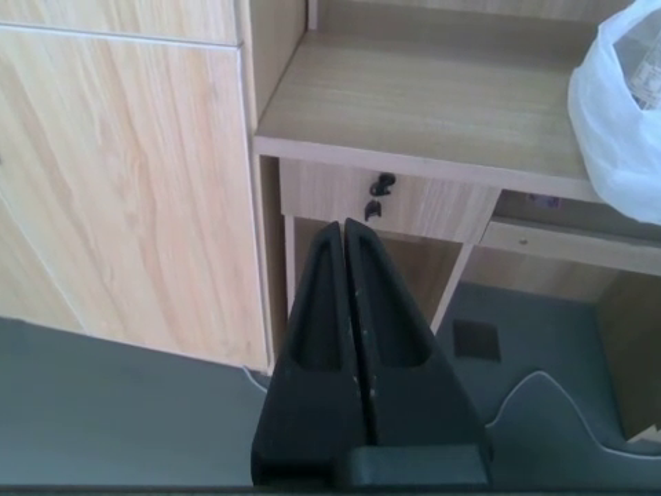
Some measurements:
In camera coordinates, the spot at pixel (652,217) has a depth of 522 millimetres.
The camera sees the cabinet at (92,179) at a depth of 648 millimetres.
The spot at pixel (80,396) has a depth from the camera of 991 millimetres.
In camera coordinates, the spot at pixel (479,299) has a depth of 1281 millimetres.
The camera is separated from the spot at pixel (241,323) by 881 millimetres.
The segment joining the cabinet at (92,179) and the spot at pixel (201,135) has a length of 209 millimetres.
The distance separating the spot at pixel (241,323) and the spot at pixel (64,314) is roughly 434 millimetres.
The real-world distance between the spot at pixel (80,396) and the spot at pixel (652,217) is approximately 1117 millimetres.
